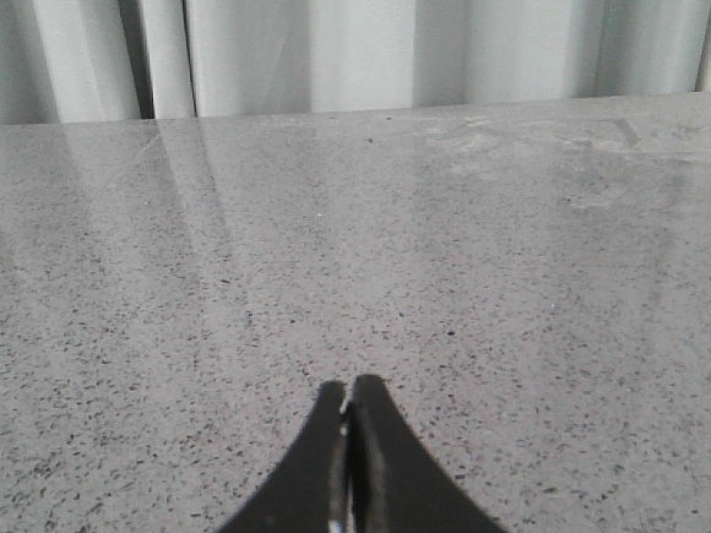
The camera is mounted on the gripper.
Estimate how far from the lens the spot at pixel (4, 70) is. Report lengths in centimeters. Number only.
63.8
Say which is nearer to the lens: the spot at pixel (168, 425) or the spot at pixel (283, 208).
spot at pixel (168, 425)
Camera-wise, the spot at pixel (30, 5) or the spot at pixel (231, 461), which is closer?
spot at pixel (231, 461)
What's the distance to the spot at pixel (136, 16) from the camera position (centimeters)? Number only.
60.9
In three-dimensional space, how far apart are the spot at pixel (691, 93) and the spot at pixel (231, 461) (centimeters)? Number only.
62.8
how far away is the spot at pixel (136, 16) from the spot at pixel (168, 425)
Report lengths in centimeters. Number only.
51.6
